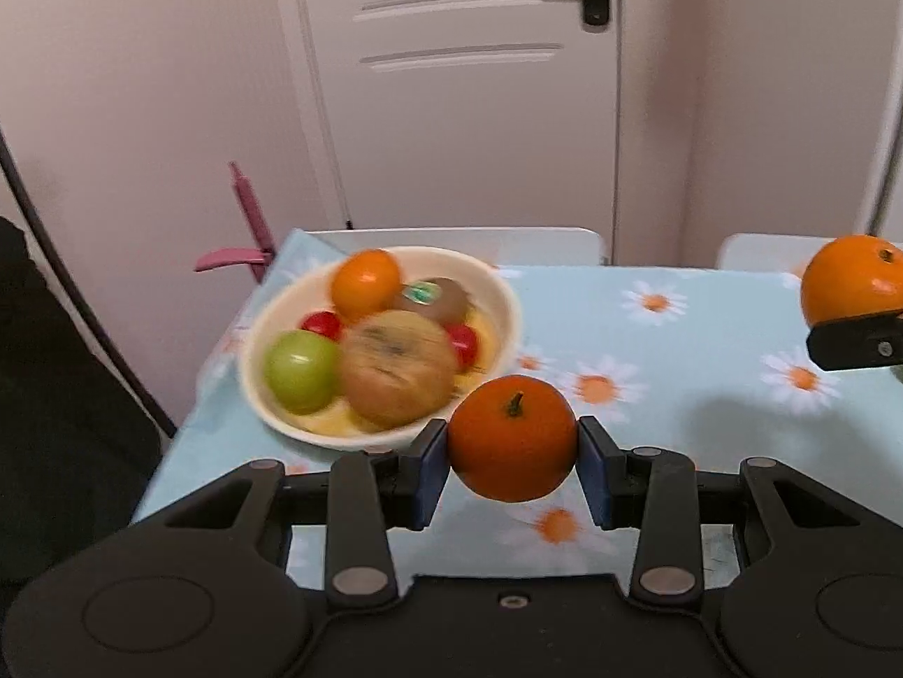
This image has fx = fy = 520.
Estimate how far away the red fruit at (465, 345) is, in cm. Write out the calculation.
Actual span ~ 2.9 cm
Edge pixels: (458, 324), (472, 365)
Span in the image = sqrt((472 - 458)**2 + (365 - 324)**2) = 43 px
Depth = focal length * actual span / span in the image = 520 * 2.9 / 43 = 35.1 cm
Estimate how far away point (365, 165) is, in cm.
134.9
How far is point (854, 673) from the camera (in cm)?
3.8
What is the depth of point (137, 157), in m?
0.685
